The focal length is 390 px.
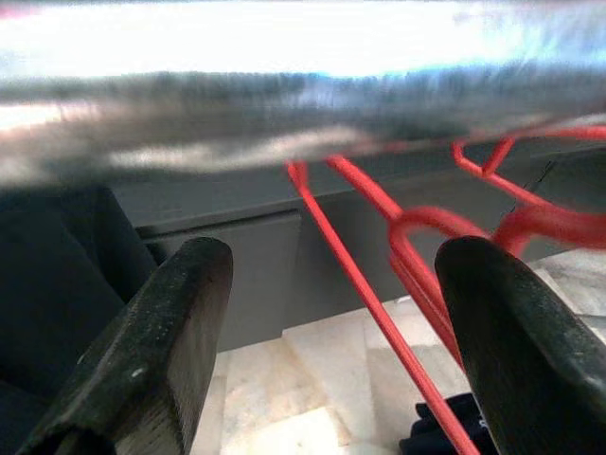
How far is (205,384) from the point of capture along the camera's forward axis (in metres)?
0.08

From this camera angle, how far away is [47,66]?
0.202 ft

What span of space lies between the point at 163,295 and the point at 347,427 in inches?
31.96

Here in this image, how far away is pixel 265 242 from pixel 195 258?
326 millimetres

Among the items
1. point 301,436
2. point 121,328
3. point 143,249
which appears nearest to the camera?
point 121,328

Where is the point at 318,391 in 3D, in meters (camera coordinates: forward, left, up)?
(0.802, -0.024, -0.342)

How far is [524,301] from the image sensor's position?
0.07 metres

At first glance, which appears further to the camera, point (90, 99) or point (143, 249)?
point (143, 249)

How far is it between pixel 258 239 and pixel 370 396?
56.5 cm

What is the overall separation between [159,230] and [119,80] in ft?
1.00

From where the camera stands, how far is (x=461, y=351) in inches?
3.37

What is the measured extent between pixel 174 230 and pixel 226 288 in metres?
0.28

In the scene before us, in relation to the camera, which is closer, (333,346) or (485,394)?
(485,394)

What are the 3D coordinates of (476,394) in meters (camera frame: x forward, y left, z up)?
(0.078, -0.034, -0.034)

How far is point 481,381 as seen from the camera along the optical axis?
0.08 meters

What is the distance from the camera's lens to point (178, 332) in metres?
0.06

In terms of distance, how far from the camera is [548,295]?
66mm

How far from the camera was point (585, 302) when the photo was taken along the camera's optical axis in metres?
1.01

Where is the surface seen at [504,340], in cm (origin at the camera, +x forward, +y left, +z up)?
(6.7, -3.4, -2.0)

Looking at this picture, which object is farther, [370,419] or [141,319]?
[370,419]

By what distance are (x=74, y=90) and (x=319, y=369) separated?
83.4 cm

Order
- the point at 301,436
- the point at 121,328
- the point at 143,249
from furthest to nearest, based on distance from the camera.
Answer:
the point at 301,436 > the point at 143,249 > the point at 121,328

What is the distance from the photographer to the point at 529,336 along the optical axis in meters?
0.06
